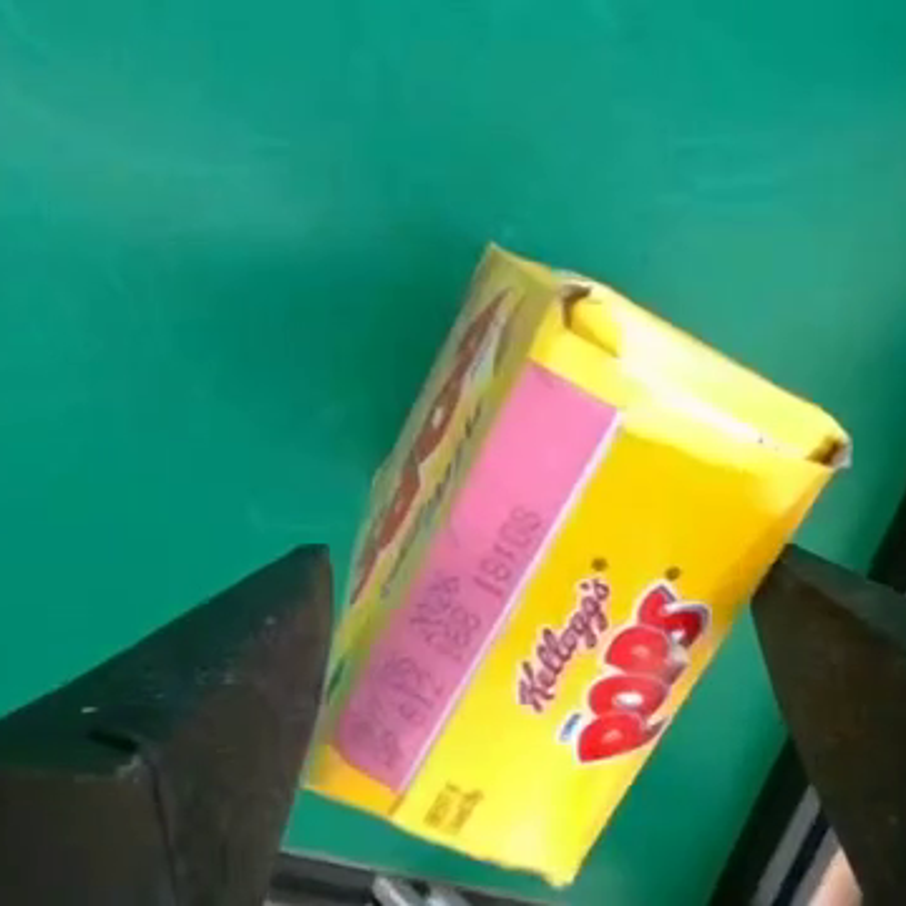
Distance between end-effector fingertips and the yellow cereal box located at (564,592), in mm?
about 6 millimeters
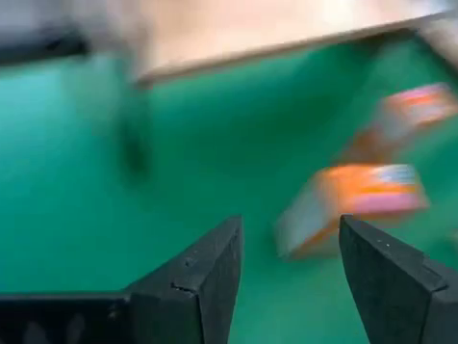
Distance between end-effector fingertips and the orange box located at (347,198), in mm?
about 129 millimeters
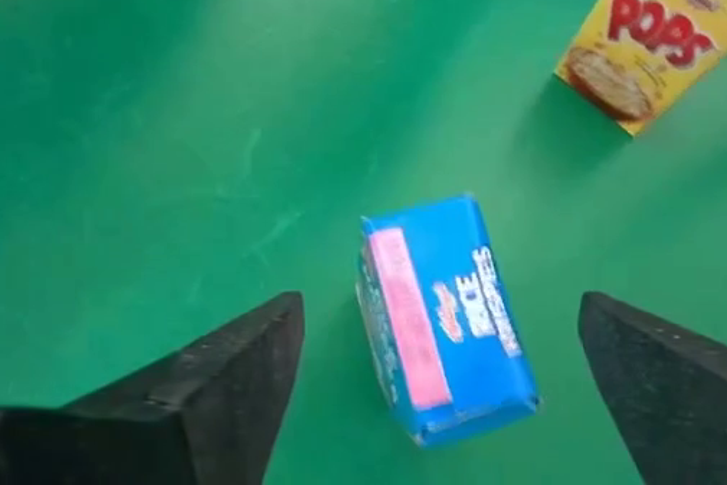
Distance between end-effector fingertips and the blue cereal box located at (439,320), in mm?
about 30 millimeters
